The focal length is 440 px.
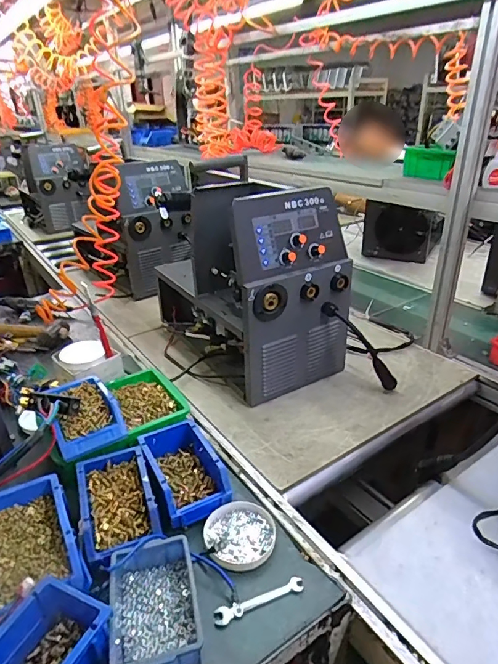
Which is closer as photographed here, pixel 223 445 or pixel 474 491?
pixel 474 491

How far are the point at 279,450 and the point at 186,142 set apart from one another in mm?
1633

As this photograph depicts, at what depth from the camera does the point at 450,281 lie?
3.523 feet

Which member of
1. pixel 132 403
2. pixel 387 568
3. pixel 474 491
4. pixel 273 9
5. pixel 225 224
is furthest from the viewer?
pixel 273 9

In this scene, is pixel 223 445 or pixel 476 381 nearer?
pixel 223 445

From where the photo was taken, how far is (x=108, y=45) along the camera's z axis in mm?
1716

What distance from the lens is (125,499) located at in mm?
668

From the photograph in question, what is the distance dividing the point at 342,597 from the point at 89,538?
34.1 cm

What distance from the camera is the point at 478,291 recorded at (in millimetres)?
1500

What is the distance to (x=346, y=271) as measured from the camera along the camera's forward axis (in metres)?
0.936

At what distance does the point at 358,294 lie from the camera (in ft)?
4.746

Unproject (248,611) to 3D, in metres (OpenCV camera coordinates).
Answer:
(-0.001, 0.356, 0.560)

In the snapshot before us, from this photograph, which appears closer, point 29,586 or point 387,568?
point 29,586

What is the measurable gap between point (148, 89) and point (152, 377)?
57.54 inches

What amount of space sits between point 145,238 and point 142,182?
0.165 metres

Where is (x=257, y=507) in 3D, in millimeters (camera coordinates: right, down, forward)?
(14, 272, 685)

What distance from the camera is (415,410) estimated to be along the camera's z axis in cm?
92.0

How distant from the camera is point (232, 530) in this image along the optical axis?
0.656 meters

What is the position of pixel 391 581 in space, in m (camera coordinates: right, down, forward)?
(0.197, 0.346, 0.611)

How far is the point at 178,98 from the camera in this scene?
1991 mm

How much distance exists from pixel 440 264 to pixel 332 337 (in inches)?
12.76

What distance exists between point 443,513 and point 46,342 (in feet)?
3.237

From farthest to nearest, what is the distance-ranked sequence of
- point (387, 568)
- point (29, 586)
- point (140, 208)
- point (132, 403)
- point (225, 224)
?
point (140, 208) > point (225, 224) > point (132, 403) > point (387, 568) > point (29, 586)
